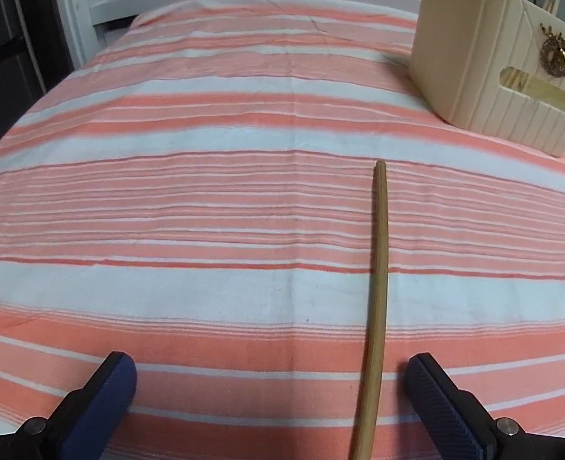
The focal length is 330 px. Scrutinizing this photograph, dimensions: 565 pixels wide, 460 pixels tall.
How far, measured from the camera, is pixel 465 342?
0.369ft

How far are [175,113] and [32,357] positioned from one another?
184mm

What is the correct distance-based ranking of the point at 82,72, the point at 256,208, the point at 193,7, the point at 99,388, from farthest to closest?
the point at 193,7
the point at 82,72
the point at 256,208
the point at 99,388

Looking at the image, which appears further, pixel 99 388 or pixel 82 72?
pixel 82 72

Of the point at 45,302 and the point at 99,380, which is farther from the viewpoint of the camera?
the point at 45,302

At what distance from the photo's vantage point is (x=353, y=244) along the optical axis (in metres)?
0.14

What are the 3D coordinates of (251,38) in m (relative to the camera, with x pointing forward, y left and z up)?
(0.350, 0.035, 0.235)

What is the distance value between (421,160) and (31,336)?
231mm

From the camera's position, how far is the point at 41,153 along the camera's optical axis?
19.6cm

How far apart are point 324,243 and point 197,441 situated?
9.6 centimetres

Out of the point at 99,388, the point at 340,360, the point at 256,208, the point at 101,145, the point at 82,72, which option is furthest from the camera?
the point at 82,72

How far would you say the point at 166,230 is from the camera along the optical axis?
0.481 ft

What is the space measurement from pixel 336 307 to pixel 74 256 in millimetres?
123

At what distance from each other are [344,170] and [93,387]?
0.16 m

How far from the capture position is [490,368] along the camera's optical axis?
10.4 centimetres

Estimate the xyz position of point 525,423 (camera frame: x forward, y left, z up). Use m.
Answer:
(0.087, -0.100, -0.073)

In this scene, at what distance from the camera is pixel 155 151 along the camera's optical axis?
7.44 inches

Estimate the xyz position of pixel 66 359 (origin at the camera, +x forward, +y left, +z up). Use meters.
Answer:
(0.102, 0.086, -0.049)

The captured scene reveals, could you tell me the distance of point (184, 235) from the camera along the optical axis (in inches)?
5.70

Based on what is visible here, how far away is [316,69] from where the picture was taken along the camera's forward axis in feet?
0.91

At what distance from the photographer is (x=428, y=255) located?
0.462 feet

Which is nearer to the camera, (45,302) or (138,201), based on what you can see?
(45,302)

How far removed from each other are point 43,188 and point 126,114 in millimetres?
87
